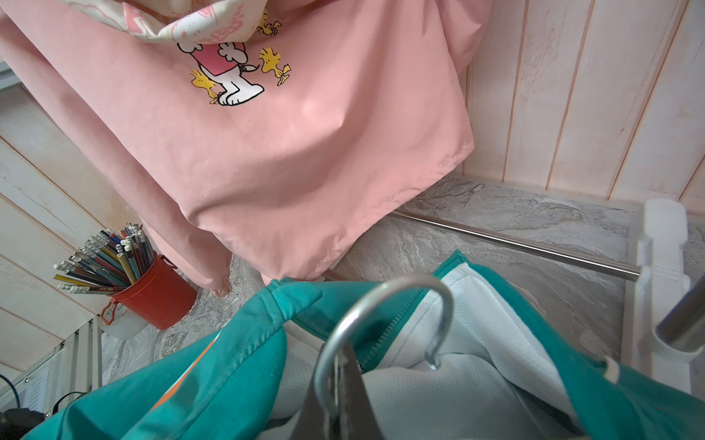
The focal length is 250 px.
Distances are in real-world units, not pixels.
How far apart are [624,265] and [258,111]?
1.441ft

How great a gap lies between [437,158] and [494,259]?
0.539 ft

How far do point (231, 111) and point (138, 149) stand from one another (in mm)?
89

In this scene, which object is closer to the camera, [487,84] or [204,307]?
[487,84]

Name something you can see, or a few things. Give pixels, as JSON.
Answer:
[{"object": "metal hanger hook", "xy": [358, 312]}, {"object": "teal jacket", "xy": [228, 362]}]

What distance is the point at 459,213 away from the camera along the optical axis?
1.429 ft

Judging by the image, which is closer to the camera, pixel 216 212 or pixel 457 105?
pixel 216 212

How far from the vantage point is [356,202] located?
0.34m

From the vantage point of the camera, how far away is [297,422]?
6.1 centimetres

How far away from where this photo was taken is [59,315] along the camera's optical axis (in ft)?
1.77

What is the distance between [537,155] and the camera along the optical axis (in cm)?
41.5

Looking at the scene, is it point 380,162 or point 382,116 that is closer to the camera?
point 382,116

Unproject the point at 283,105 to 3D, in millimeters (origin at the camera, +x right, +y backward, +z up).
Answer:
(-57, -257, 109)

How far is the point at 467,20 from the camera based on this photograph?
0.27 meters

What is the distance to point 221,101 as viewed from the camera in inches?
9.32

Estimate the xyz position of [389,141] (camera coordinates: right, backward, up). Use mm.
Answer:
(64, -311, 89)

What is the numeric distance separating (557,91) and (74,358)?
97.4 cm

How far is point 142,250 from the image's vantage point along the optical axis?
419 millimetres
